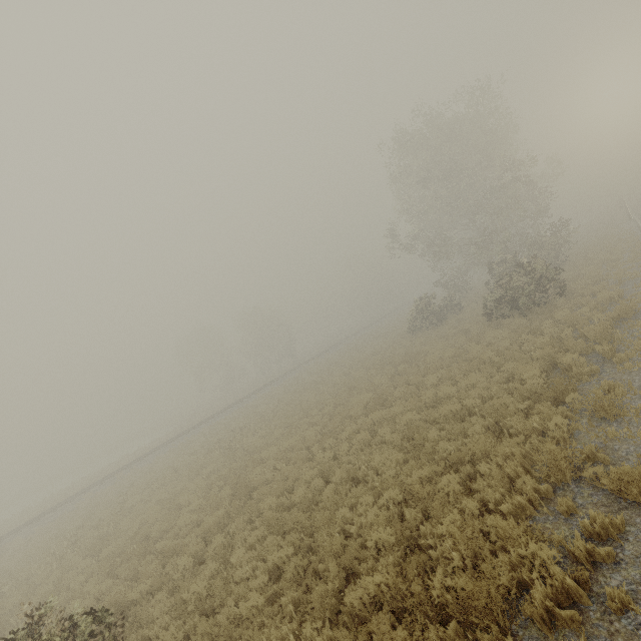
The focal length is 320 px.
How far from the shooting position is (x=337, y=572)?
623cm

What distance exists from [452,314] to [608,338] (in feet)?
53.1

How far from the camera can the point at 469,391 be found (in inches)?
426

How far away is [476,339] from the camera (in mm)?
16969

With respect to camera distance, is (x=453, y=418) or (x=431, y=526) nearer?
(x=431, y=526)

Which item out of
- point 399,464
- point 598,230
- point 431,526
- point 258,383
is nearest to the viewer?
point 431,526

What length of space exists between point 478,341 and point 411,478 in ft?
37.9

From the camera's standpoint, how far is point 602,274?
57.5 ft

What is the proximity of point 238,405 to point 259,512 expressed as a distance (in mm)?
26329

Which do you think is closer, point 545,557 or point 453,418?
point 545,557

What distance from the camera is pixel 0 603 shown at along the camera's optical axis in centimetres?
1191

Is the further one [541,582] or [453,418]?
[453,418]

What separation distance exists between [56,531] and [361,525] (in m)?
22.8

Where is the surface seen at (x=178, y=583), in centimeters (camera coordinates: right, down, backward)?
(-378, 702, -855)

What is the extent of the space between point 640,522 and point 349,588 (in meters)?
4.74

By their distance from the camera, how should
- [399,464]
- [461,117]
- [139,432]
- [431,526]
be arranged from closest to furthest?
[431,526], [399,464], [461,117], [139,432]

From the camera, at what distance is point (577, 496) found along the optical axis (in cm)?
558

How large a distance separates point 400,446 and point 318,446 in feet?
12.8

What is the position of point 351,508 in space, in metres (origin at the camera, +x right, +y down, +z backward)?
(0.80, 4.90, -8.37)

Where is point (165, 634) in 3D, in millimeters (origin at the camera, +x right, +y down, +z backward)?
(-3036, 6161, -6289)

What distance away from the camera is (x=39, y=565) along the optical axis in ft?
45.0
